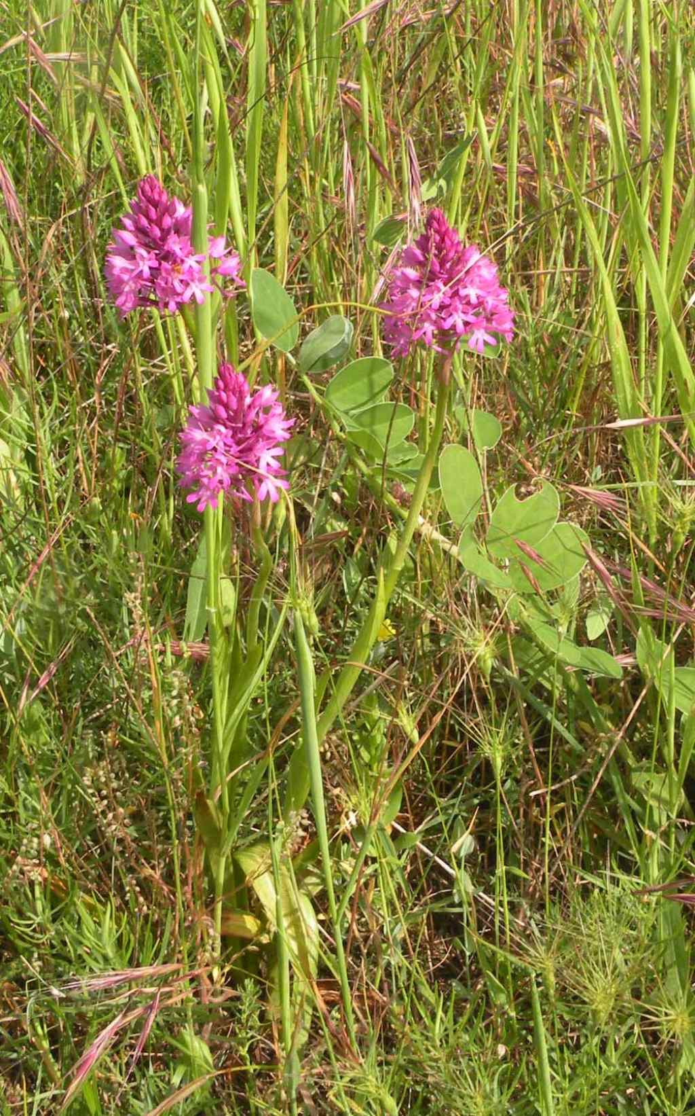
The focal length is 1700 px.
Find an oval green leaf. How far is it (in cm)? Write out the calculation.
Position in the image: (273, 310)
Edges: (256, 268), (289, 350)
Apparent size = sqrt((289 - 256)^2 + (350 - 268)^2) = 88 px
True size ≈ 3.4 cm
Distance from the camera = focal length * true size / apparent size = 1700 * 3.4 / 88 = 65.7 cm
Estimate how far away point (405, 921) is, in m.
0.629
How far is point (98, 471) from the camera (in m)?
0.733
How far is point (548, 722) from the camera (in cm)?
69.3
